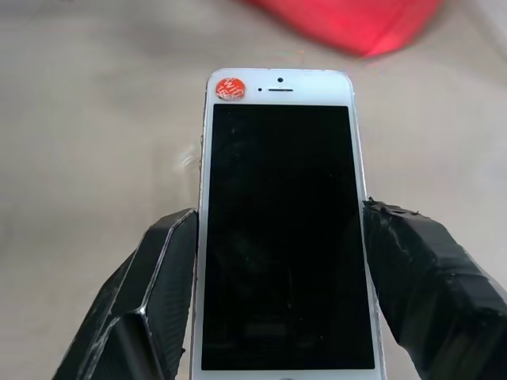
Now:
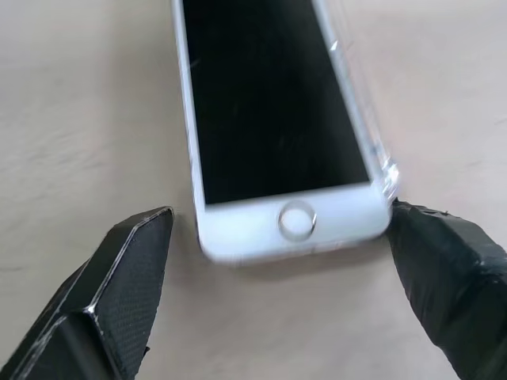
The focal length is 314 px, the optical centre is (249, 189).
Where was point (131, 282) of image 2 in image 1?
on the gripper
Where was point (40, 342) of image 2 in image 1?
on the gripper
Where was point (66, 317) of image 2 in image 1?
on the gripper
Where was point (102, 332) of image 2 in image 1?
on the gripper
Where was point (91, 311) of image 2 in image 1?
on the gripper
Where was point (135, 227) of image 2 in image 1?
on the gripper
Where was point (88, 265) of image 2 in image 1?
on the gripper
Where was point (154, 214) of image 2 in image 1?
on the gripper
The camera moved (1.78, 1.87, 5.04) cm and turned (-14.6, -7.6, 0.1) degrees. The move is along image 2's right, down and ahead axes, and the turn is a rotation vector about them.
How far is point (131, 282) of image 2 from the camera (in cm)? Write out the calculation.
Match in image 1: it moves with the camera, so can't triangulate
Estimated depth ≈ 6.9 cm
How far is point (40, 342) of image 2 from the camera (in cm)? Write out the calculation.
Match in image 1: it moves with the camera, so can't triangulate
Estimated depth ≈ 5.2 cm
